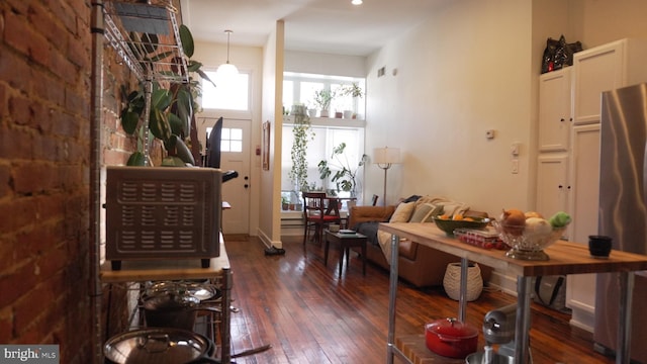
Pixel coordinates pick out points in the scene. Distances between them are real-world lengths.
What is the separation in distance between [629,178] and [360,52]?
5.65 m

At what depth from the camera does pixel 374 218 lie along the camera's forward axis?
6031mm

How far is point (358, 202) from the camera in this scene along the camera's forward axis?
8055mm

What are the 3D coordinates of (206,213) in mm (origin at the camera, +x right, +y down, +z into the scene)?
(-380, 104, 1395)

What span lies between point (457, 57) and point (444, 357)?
396 cm

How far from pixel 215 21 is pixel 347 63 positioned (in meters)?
2.59

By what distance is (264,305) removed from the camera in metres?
3.68

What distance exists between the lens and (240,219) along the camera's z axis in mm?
7664

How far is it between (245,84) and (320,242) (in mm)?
3105

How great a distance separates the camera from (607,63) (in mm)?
3158

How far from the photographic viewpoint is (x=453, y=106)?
511 centimetres

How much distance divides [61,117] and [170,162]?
56cm

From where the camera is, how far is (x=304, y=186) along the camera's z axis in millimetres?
7676

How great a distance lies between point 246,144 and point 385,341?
17.4 ft

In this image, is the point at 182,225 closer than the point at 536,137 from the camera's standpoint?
Yes

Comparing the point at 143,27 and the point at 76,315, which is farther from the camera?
the point at 143,27

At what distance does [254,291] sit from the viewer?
4.10 m

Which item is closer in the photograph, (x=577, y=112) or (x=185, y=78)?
(x=185, y=78)

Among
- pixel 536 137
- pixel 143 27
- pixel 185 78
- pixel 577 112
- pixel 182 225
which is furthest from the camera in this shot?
pixel 536 137

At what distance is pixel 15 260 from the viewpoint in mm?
945

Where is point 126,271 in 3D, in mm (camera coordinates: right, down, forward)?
(-613, 279, 1334)

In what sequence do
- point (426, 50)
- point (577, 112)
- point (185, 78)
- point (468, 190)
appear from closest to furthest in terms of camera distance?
point (185, 78)
point (577, 112)
point (468, 190)
point (426, 50)

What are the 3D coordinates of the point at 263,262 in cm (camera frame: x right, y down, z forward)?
(-76, 102, 542)
